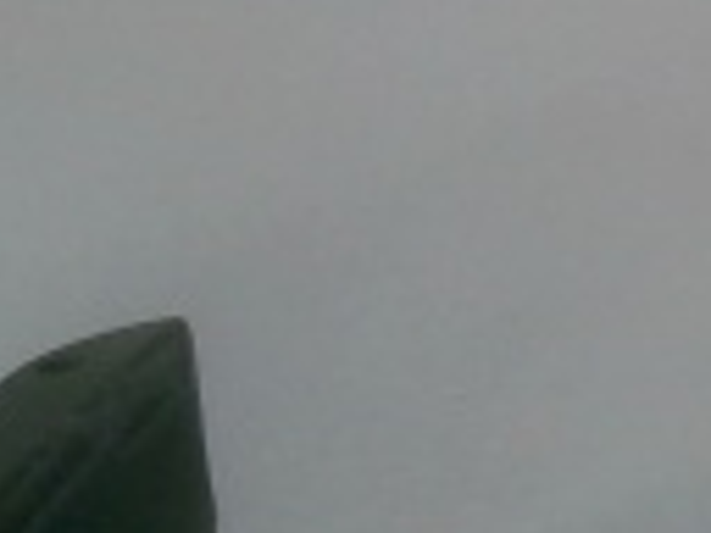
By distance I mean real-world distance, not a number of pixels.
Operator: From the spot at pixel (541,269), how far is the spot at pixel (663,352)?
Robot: 0.022 m
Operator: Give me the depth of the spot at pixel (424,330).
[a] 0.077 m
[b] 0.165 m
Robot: [b] 0.165 m
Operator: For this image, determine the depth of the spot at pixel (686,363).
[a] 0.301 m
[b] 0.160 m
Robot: [b] 0.160 m
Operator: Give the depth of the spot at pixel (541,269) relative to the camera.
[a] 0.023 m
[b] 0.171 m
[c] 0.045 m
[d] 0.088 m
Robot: [b] 0.171 m
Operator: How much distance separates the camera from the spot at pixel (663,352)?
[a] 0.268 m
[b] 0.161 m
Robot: [b] 0.161 m
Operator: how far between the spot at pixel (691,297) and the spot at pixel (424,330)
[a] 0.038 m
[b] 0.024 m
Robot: [a] 0.038 m
